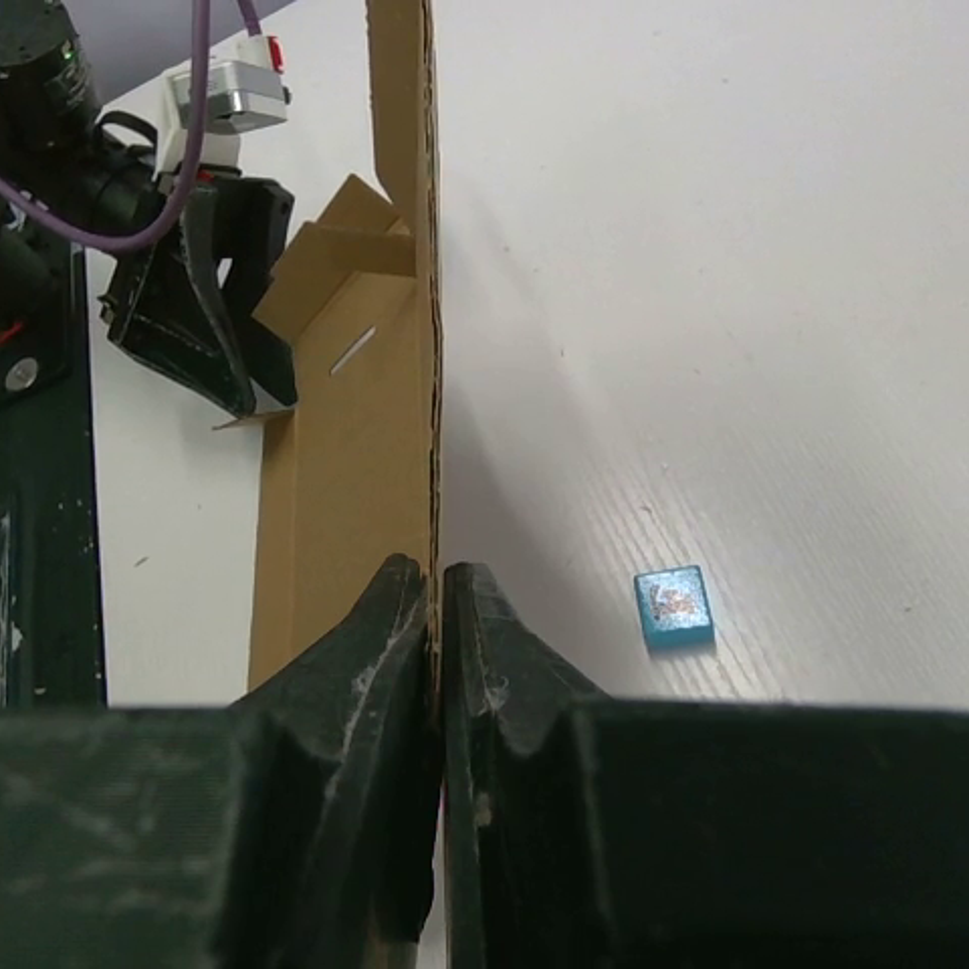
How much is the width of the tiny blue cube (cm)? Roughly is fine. Approximately 3 centimetres
